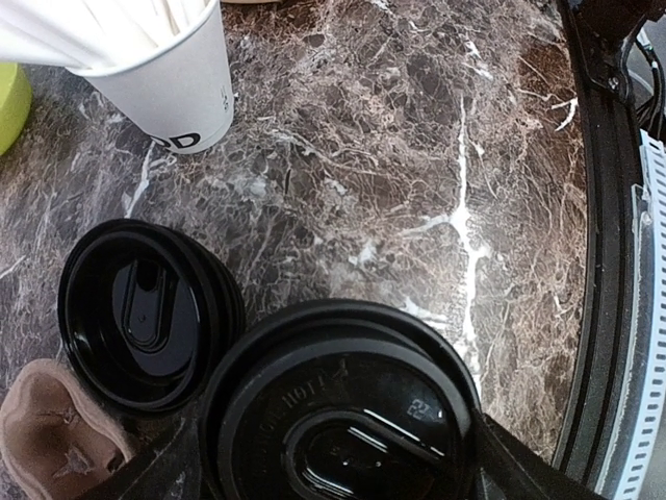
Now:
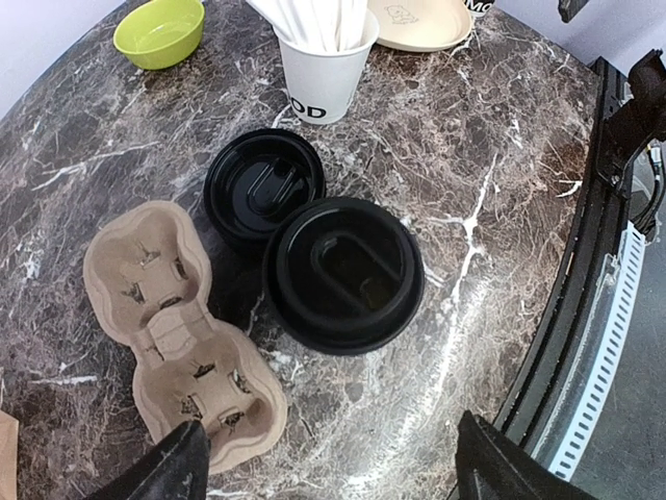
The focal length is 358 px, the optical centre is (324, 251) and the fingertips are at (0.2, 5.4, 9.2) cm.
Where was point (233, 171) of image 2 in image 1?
[90, 309]
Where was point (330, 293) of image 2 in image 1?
out of view
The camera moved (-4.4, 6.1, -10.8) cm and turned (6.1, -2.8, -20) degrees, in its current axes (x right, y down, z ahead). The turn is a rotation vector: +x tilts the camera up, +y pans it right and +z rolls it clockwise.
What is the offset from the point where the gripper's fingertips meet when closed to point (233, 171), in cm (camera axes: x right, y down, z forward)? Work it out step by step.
Match in image 1: (90, 309)
Lens distortion: too large to triangulate
Estimated depth ≈ 26.3 cm
Right of the camera ≈ -6.9 cm
Down from the camera ≈ -6.1 cm
Offset = (right, down, depth) - fingertips = (-6.9, -6.1, 26.3) - (0.2, 5.4, 9.2) = (-7.1, -11.5, 17.1) cm
Between the fingers? no
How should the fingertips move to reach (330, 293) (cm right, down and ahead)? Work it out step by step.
Match in image 1: out of view, so can't triangulate
Estimated depth ≈ 18.4 cm
Right of the camera = (x - centre x) × depth / focal length = (330 - 324) × 18.4 / 358 = 0.3 cm
Down from the camera = (y - centre y) × depth / focal length = (293 - 251) × 18.4 / 358 = 2.2 cm
Offset = (right, down, depth) - fingertips = (0.3, 2.2, 18.4) - (0.2, 5.4, 9.2) = (0.1, -3.2, 9.2) cm
Between the fingers? no
